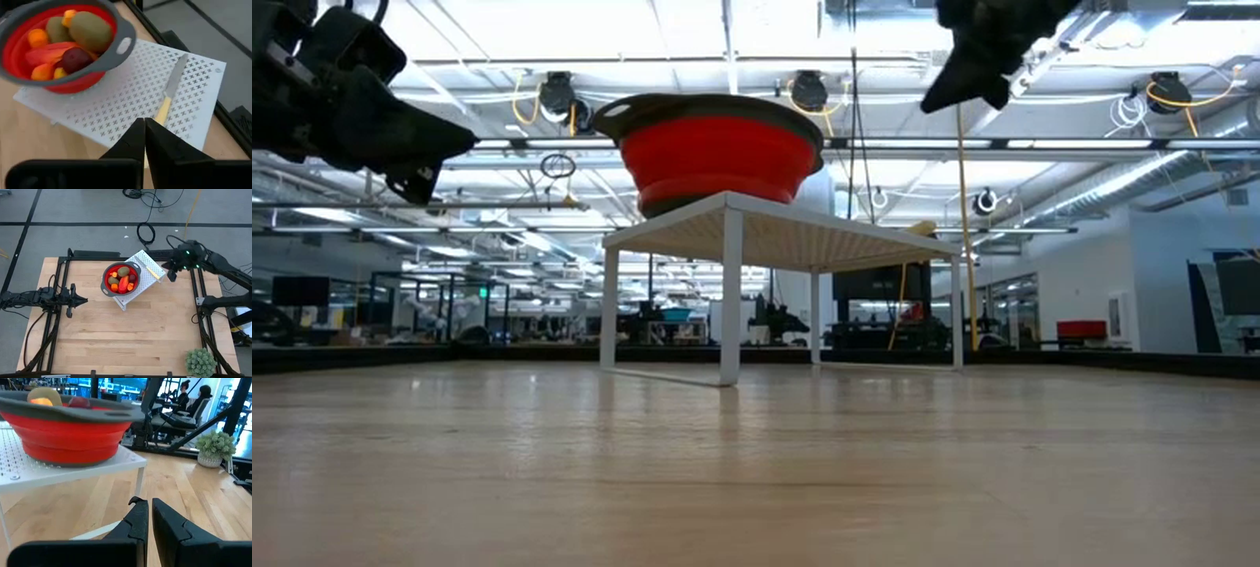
Out of the spot at (10, 456) and the spot at (211, 471), closest to the camera is the spot at (10, 456).
From the viewpoint of this photo, the spot at (180, 493) is 467 mm away.
The 3D distance between the spot at (180, 493) and the rack seen at (84, 469) comes to 321 mm.
Between the spot at (16, 403) and the rack seen at (84, 469), the lens is nearest to the spot at (16, 403).
When the spot at (9, 459) and the spot at (53, 416) are compared by distance to the camera, the closer is the spot at (53, 416).
The depth of the spot at (31, 487) is 203 mm.
